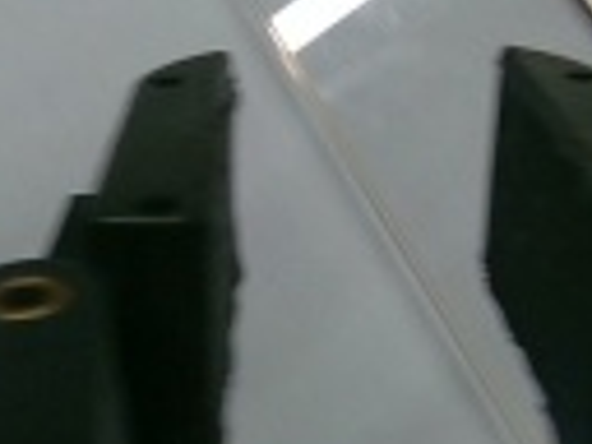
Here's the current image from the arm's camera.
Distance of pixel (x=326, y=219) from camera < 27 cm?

Yes.

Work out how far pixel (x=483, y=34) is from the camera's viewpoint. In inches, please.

7.8 in or so.

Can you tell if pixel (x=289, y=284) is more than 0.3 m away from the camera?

No.

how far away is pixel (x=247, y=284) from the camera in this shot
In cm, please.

Pixel (x=247, y=284) sits about 17.4 cm away.

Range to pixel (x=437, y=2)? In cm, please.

About 20.1 cm.

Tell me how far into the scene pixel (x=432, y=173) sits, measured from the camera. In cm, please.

About 18.5 cm.

